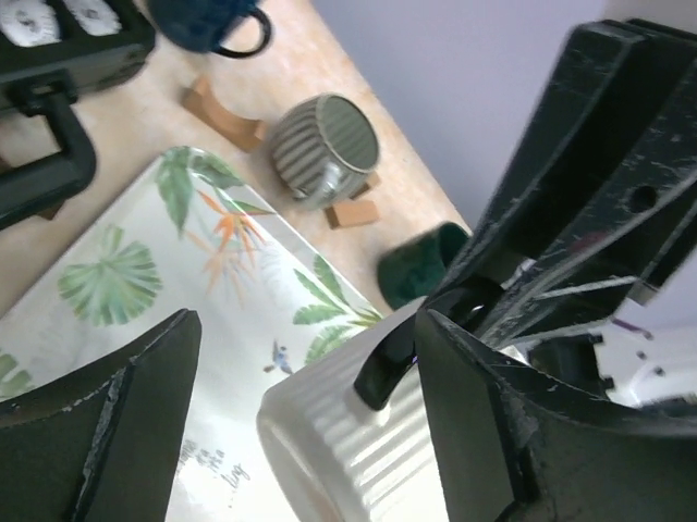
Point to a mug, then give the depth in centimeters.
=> x=349, y=435, 16 centimeters
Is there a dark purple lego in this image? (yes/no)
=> No.
